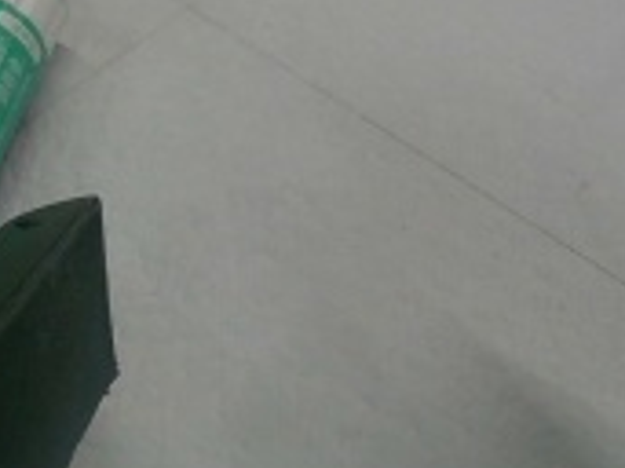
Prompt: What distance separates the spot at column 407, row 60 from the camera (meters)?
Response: 0.170 meters

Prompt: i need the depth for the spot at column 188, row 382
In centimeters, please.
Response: 13.0 centimeters

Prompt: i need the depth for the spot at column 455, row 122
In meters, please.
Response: 0.161 meters

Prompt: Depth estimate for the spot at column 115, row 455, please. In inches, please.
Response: 4.9 inches

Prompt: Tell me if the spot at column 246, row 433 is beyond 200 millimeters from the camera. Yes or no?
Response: no

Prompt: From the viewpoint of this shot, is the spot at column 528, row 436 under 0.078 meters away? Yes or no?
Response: no

